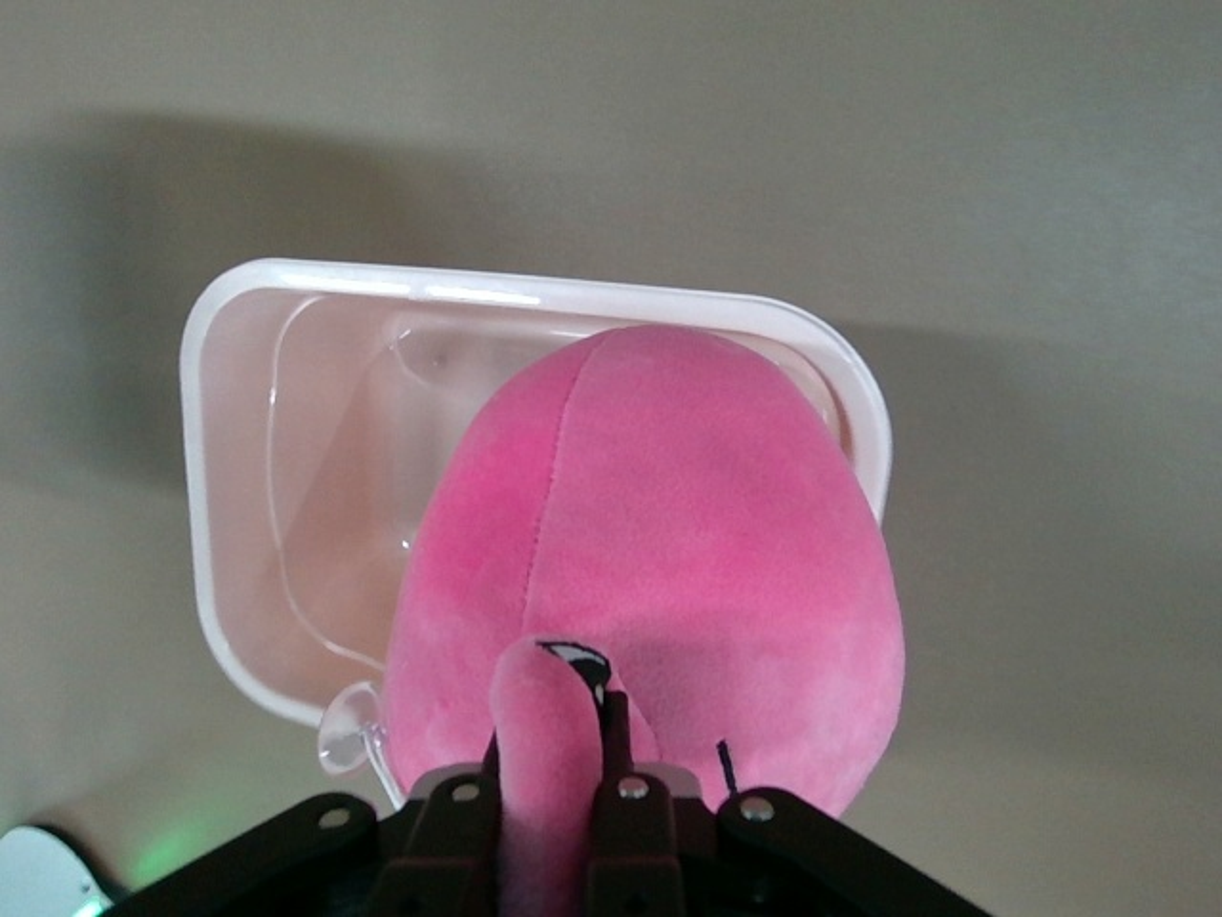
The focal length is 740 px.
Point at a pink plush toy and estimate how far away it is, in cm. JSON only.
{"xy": [652, 505], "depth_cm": 18.2}
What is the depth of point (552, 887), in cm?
10.1
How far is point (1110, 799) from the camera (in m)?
0.407
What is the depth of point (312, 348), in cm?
41.7
